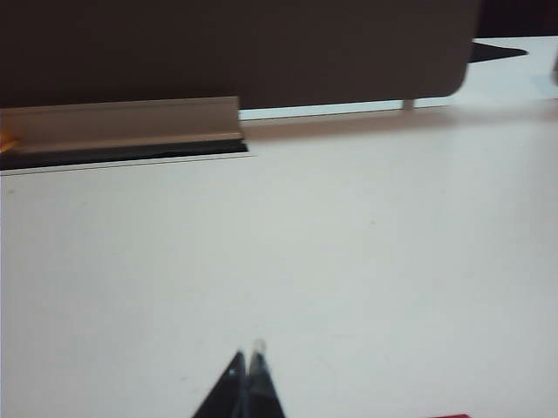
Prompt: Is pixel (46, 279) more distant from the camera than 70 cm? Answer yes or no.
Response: No

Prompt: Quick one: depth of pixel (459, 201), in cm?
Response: 44.9 cm

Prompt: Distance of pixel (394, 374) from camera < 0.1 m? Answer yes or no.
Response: No

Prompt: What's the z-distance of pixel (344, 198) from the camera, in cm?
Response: 45.7 cm

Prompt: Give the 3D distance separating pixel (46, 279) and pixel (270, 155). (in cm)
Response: 31.9 cm

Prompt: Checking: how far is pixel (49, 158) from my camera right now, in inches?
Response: 21.9 in

